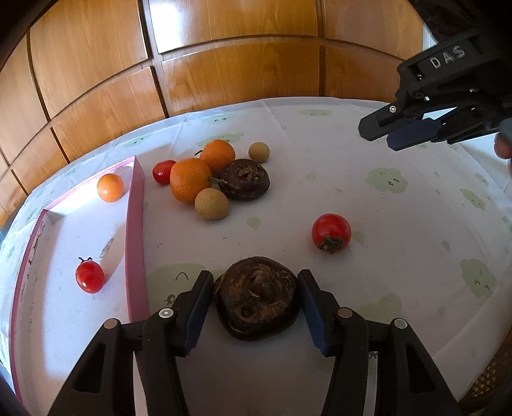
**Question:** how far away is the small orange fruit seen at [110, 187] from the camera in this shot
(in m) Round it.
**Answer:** 0.17 m.

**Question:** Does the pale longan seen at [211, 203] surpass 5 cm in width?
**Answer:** No.

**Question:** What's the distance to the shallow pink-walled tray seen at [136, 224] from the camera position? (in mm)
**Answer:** 144 mm.

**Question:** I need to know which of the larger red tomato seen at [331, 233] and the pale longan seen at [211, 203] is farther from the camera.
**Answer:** The pale longan.

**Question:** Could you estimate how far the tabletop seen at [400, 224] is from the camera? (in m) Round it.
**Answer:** 0.14 m.

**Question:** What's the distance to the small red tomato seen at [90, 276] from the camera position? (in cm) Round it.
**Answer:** 10 cm.

